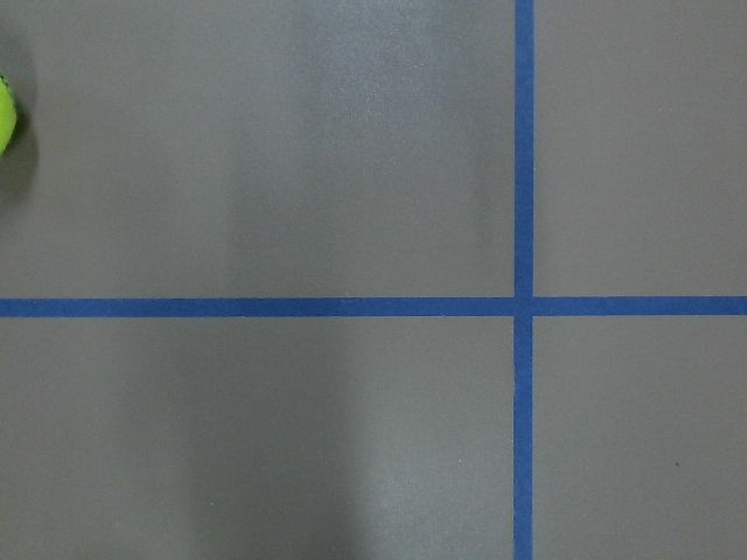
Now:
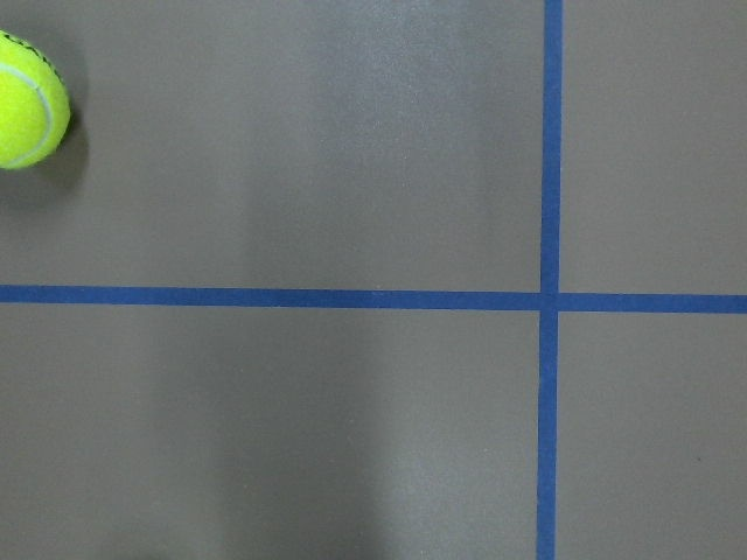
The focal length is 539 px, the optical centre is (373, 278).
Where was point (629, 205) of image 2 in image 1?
[604, 206]
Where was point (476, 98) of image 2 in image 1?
[446, 96]
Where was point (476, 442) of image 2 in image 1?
[451, 453]
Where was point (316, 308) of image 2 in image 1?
[283, 317]
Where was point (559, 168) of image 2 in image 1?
[532, 168]
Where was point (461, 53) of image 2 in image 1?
[429, 48]
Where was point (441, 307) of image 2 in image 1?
[413, 314]
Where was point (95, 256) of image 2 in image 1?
[48, 266]
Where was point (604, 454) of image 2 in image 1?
[581, 462]
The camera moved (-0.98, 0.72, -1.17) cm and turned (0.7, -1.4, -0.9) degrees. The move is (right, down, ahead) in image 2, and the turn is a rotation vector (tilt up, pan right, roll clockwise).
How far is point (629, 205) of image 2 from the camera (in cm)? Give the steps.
Same point in image 1: (604, 206)
Lens distortion: small
Corrected for the turn = (604, 206) rotated by (-0.7, 1.4, 0.9) degrees = (620, 216)
Disparity in y = 216 - 205 = 11 px
Pixels from centre = 216 - 278 = -62 px
Depth = (focal length * move down - pixels from centre * move ahead) / disparity = (539 * 0.72 - (-62) * (-1.17)) / 11 = (388.08 - 72.54) / 11 = 315.54 / 11 = 28.7 cm
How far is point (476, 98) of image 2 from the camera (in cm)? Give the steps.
Same point in image 1: (446, 96)
Lens distortion: small
Corrected for the turn = (446, 96) rotated by (-0.7, 1.4, 0.9) degrees = (462, 104)
Disparity in x = 462 - 476 = -14 px
Pixels from centre = 462 - 373 = 89 px
Depth = (focal length * move right - pixels from centre * move ahead) / disparity = (539 * (-0.98) - 89 * (-1.17)) / (-14) = (-528.22 - (-104.13)) / (-14) = -424.09 / (-14) = 30.3 cm
